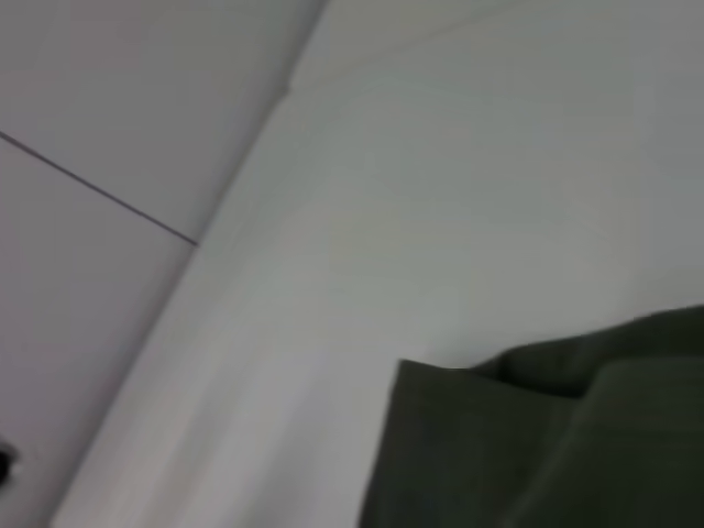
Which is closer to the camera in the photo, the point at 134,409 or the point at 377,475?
the point at 377,475

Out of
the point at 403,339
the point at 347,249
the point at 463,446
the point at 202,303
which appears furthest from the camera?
the point at 202,303

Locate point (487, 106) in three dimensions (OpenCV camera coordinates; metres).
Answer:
(0.083, -0.104, 0.429)

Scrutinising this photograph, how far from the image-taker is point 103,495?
2.027 feet

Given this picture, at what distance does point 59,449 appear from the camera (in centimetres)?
72.2

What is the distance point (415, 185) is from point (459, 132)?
0.045 metres

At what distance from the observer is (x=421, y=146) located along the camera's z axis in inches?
18.45

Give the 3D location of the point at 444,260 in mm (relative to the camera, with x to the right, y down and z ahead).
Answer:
(50, -5, 383)

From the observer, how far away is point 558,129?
1.191 ft

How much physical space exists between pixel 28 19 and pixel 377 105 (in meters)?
0.397

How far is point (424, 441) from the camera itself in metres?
0.315

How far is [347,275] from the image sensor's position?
1.518ft

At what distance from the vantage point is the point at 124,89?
2.419 feet

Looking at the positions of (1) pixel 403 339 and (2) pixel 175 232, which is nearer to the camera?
(1) pixel 403 339

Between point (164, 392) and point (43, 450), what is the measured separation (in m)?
0.198

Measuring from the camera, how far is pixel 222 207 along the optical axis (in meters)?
0.765

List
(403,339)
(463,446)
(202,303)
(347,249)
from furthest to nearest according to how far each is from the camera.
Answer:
(202,303) > (347,249) > (403,339) > (463,446)

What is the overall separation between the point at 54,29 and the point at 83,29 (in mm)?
28

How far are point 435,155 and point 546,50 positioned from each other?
9.4 cm

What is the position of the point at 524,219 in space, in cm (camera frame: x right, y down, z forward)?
(8.6, -2.5, 34.8)

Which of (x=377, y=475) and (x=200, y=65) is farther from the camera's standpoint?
(x=200, y=65)

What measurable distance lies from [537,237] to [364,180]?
0.205 metres

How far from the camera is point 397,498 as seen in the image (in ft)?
1.019
